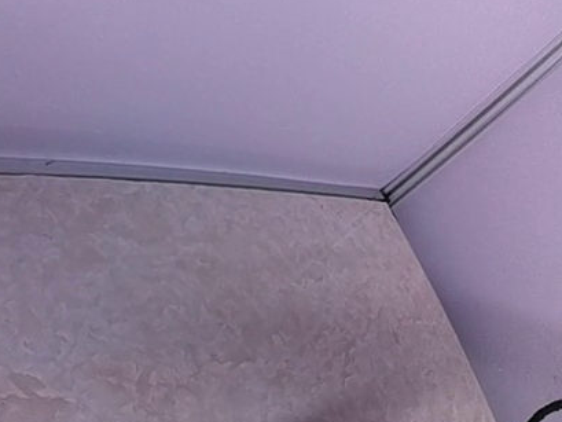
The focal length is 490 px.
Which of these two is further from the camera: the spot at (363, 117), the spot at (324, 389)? the spot at (363, 117)
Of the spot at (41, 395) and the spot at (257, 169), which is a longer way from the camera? the spot at (257, 169)
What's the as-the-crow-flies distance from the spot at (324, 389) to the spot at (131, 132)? about 34.5 centimeters
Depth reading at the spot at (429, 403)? about 60.1 centimeters
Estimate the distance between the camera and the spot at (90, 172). about 48.2 centimeters
